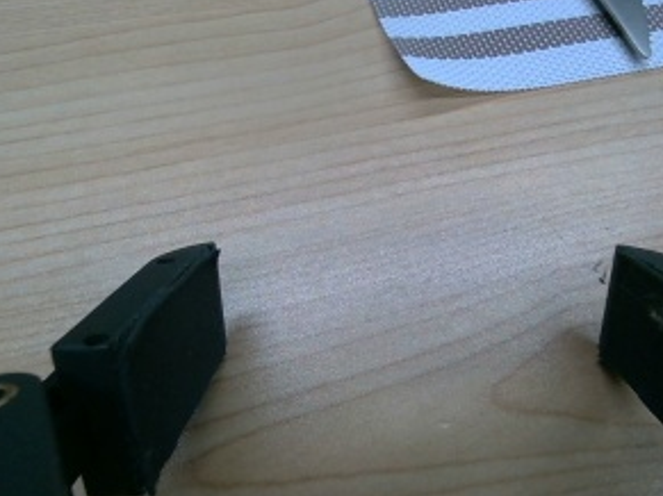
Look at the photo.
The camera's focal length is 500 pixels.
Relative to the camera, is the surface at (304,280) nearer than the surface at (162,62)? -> Yes
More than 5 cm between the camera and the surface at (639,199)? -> Yes
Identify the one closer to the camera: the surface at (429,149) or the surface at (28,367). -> The surface at (28,367)
